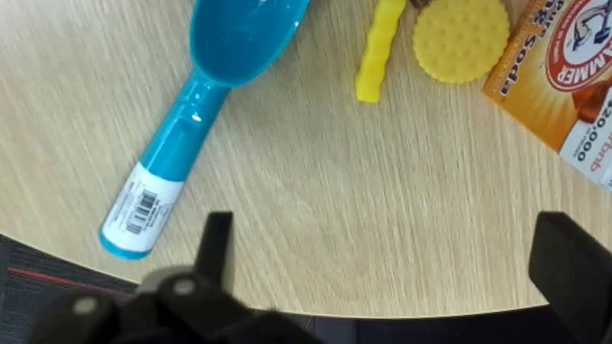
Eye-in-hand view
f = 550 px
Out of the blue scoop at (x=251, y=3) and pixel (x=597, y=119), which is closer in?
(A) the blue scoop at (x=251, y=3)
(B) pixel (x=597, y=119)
B
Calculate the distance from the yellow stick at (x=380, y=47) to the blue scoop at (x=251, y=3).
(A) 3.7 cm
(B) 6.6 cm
B
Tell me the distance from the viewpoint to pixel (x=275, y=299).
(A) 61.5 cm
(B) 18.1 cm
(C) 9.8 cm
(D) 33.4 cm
D
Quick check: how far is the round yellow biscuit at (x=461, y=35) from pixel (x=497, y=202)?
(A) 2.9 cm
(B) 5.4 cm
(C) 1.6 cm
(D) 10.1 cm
D
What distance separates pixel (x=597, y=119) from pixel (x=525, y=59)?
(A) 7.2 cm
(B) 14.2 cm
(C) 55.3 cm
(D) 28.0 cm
A
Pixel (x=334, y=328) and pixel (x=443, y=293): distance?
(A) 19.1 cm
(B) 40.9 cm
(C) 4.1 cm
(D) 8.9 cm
A
